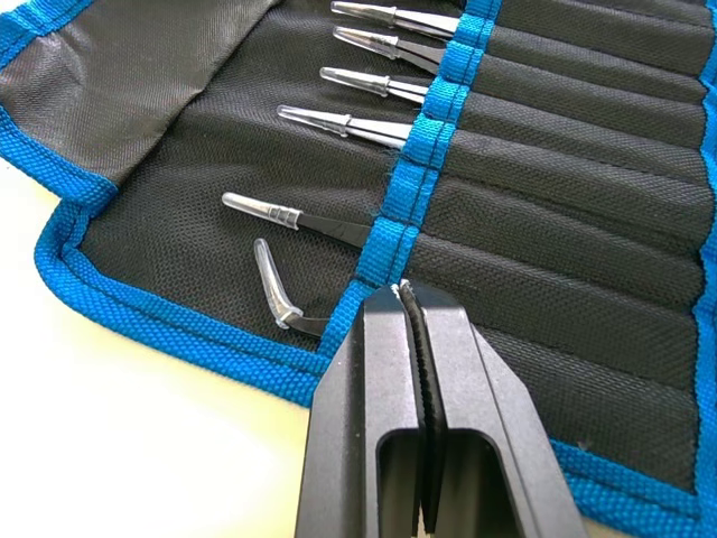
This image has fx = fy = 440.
the spot at x=208, y=457 depth (centimetres)	10.3
distance camera to the spot at x=118, y=43 (centimetres)	15.8
real distance the spot at x=118, y=43 to the spot at x=208, y=457 (centimetres)	14.6
